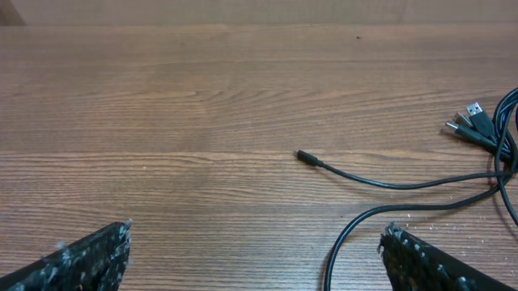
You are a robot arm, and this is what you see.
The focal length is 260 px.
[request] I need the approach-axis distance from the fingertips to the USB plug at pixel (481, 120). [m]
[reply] Something like 0.214 m.
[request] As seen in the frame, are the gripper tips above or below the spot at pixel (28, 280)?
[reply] In the frame, the gripper tips are above the spot at pixel (28, 280).
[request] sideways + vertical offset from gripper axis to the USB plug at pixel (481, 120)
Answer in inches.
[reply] You'd move 10.1 in to the right and 1.4 in down.
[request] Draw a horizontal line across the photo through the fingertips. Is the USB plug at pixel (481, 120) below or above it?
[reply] In the photo, the USB plug at pixel (481, 120) is above the fingertips.
